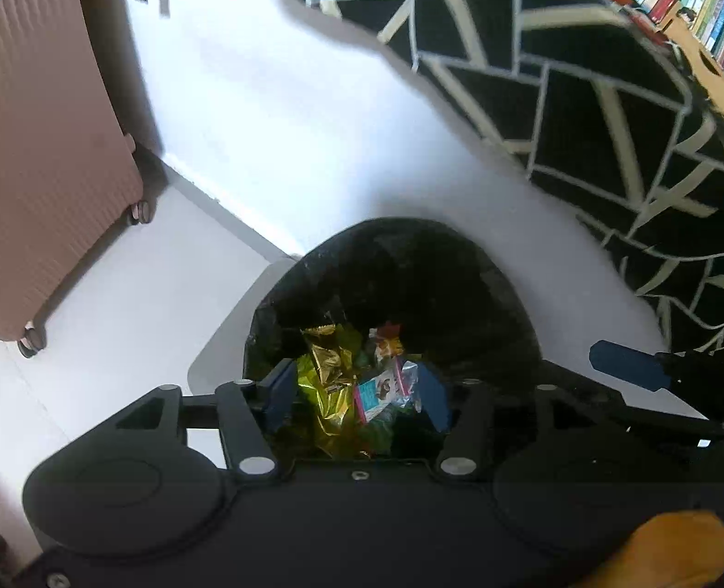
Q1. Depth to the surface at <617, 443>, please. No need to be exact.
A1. 0.06 m.

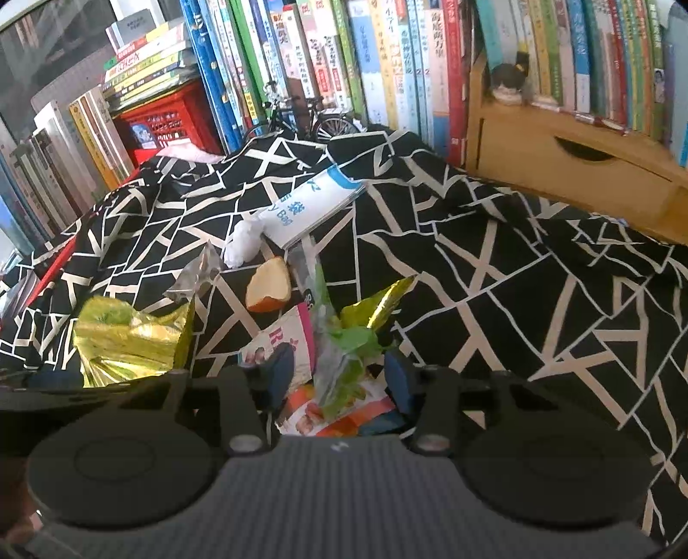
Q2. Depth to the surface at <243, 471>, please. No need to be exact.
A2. 0.05 m.

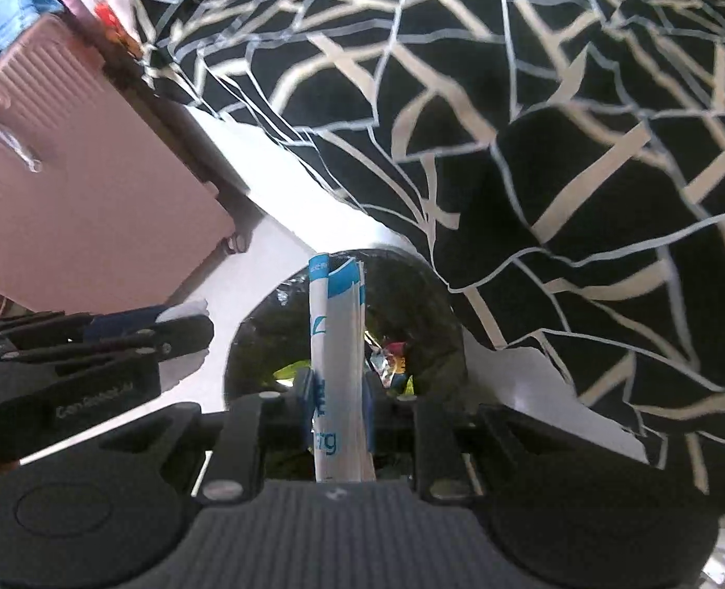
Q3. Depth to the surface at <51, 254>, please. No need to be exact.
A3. 0.62 m.

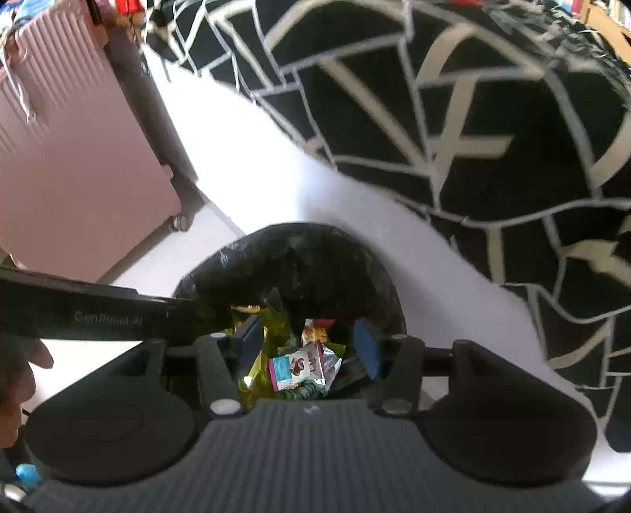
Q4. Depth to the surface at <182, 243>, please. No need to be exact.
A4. 0.86 m.

